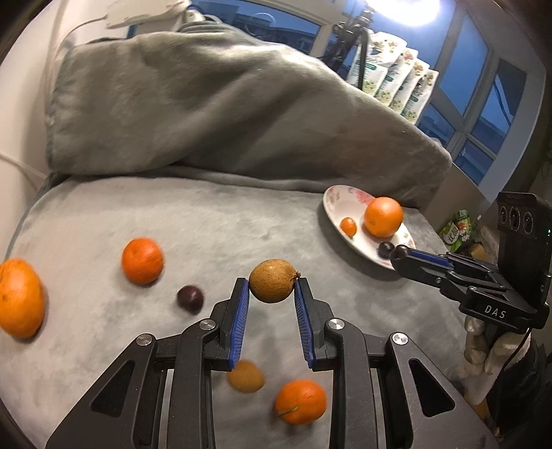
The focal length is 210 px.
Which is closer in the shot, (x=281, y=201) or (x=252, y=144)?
(x=252, y=144)

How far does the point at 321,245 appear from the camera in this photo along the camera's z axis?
0.879 feet

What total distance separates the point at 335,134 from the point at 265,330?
27.4cm

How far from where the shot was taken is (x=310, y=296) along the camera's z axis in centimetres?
10.0

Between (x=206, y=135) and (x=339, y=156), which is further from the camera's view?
(x=339, y=156)

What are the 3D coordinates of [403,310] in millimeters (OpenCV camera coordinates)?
(171, 106, 224)

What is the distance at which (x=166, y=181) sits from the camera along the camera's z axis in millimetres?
257

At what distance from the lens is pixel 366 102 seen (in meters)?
0.26

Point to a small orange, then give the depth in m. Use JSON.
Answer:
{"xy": [301, 401], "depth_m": 0.106}

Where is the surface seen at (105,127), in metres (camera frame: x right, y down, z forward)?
(-0.208, -0.127, 0.179)

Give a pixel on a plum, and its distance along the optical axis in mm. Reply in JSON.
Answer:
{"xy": [190, 298], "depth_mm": 154}

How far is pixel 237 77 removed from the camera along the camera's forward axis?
0.20 m

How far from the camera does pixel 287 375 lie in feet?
0.47

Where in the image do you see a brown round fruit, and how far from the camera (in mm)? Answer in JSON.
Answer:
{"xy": [273, 280], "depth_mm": 115}

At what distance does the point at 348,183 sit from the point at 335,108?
6.47 inches

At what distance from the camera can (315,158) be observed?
316 mm

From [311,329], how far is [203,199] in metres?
0.22

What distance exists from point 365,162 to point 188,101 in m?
0.31

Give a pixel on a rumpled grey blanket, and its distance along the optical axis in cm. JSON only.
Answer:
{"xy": [207, 114], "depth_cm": 21.5}

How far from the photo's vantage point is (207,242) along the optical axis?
21.4 centimetres

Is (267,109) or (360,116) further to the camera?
(360,116)
